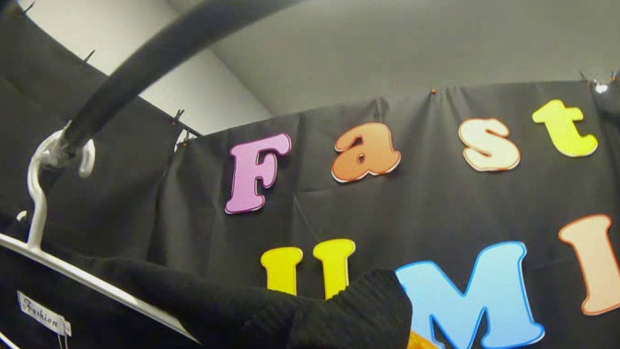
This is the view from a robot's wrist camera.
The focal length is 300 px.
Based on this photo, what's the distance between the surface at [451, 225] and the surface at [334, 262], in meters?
0.34m

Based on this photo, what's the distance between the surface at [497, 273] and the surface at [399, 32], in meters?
2.21m

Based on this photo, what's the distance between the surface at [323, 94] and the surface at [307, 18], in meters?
0.94m

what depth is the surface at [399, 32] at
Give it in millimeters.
It's 2071mm away.

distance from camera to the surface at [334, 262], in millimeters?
Somewhere near 771mm.

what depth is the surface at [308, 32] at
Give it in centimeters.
Estimated at 223cm.

